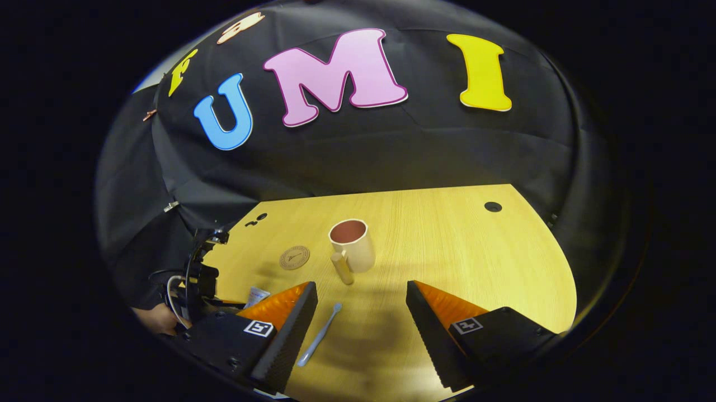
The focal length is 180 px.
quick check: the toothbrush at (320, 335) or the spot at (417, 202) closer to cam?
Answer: The toothbrush at (320, 335) is nearer.
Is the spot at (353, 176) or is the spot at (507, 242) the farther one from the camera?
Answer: The spot at (353, 176) sits farther back.
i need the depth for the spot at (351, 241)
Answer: Roughly 383 millimeters.
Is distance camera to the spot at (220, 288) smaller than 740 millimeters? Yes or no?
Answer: Yes.
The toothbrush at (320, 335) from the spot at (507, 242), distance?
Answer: Close to 439 millimeters.
